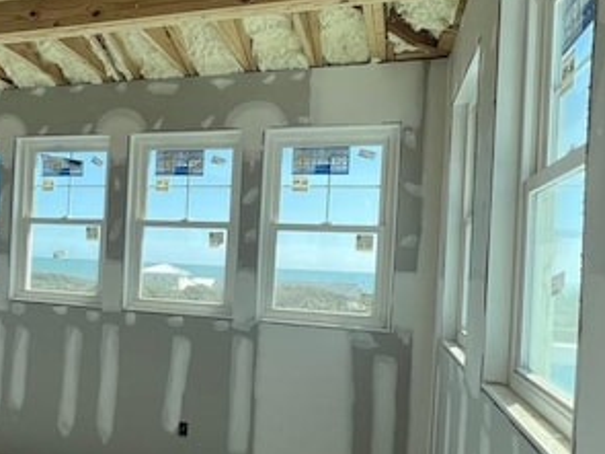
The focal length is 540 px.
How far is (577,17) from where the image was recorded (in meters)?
1.51

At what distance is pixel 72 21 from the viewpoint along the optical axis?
2863mm

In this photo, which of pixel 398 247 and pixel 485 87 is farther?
pixel 398 247

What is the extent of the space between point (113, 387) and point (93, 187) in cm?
147

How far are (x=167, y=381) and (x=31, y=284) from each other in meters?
1.37

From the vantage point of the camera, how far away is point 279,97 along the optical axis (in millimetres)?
3606

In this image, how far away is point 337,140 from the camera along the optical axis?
3.61 meters

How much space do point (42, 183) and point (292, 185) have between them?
77.1 inches

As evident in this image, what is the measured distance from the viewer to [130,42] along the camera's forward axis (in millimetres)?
3498

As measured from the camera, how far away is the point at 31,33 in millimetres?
2904

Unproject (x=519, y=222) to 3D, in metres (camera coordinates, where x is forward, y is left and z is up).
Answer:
(1.83, -0.64, 0.00)

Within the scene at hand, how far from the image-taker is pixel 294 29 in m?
3.31

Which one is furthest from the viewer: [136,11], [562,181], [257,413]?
[257,413]

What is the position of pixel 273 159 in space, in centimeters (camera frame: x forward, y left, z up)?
(363, 23, 43)

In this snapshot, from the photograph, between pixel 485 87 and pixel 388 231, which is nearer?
pixel 485 87

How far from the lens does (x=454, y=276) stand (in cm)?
310

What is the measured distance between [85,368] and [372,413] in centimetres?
202

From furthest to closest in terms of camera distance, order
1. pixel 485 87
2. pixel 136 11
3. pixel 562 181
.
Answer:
1. pixel 136 11
2. pixel 485 87
3. pixel 562 181

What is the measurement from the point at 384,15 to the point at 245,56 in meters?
0.89

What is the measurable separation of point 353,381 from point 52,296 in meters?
2.28

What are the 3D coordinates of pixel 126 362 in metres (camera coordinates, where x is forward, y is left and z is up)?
(3.60, 1.27, -0.97)

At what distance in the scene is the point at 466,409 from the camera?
82.3 inches
